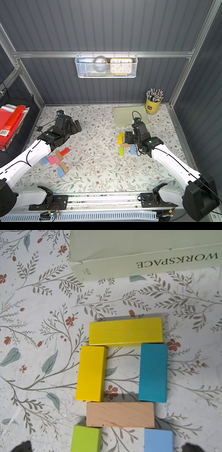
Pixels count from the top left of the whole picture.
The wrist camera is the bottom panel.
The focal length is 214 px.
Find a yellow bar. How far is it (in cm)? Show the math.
Location: (125, 330)
Opposite edges: (89, 335), (162, 329)
Span in the image = √((162 - 89)² + (335 - 329)²) = 73 px
True span ≈ 9.0 cm
Depth = focal length × true span / span in the image = 214 × 9.0 / 73 = 26.4 cm
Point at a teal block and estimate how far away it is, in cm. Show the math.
Location: (153, 371)
Opposite edges: (140, 371), (166, 373)
Span in the image = √((166 - 140)² + (373 - 371)²) = 26 px
True span ≈ 3.0 cm
Depth = focal length × true span / span in the image = 214 × 3.0 / 26 = 24.7 cm
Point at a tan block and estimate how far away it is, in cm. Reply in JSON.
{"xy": [120, 414], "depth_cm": 23.5}
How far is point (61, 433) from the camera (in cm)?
25.8
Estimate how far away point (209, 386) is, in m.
0.236
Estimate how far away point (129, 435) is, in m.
0.241
